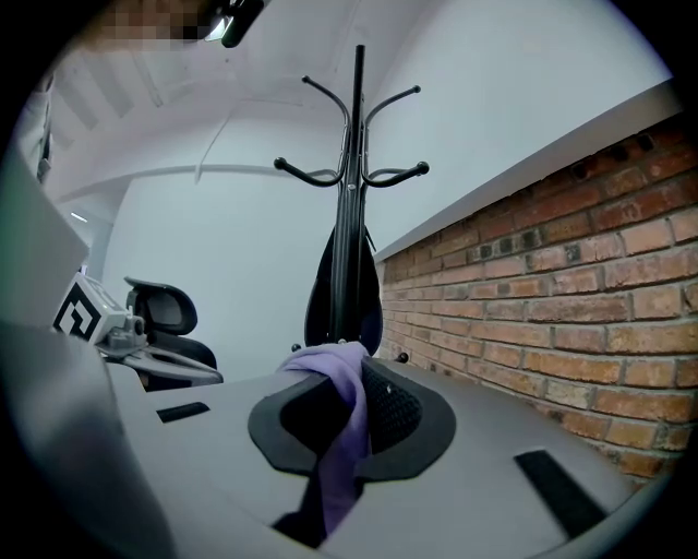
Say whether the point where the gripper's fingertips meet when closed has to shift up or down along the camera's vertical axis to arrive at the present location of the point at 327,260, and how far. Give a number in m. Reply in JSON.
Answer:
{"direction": "up", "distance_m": 0.085}

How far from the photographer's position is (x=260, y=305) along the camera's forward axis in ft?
3.248

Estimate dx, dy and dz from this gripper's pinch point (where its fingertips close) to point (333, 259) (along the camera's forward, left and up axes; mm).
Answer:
(155, 24, 83)

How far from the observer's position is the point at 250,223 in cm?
103.9

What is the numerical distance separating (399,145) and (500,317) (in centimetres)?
84.7

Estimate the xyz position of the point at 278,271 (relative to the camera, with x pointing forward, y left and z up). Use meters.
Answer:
(1.054, 0.497, 0.045)

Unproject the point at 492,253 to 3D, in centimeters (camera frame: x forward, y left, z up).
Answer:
(38.1, -39.6, 6.8)

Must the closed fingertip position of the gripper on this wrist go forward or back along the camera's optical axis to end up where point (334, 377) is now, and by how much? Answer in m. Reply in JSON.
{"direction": "back", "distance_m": 0.026}

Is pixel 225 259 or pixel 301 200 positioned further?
pixel 301 200

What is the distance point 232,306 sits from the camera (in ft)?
3.085

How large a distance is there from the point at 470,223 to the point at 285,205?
1.169 meters

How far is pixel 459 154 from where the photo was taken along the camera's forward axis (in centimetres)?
33.8

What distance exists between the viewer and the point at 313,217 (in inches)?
46.18

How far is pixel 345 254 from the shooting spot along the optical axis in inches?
9.69

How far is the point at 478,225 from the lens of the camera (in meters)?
0.427

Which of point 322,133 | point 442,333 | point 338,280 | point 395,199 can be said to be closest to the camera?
point 338,280

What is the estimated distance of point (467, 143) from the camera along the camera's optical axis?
0.307 meters

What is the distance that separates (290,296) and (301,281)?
0.412ft

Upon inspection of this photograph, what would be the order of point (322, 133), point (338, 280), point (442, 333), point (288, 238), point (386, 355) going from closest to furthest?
point (338, 280) → point (442, 333) → point (386, 355) → point (288, 238) → point (322, 133)

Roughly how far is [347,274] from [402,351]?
688mm

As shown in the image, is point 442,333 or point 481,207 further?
point 442,333

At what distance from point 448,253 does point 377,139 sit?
3.415 ft

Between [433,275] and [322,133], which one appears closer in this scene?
[433,275]

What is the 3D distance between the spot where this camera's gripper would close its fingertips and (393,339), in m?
0.843

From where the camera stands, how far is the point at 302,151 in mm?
1173

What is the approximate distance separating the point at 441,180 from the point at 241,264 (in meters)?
1.183

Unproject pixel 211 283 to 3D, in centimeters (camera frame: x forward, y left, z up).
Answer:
(91.5, 95.7, -3.6)
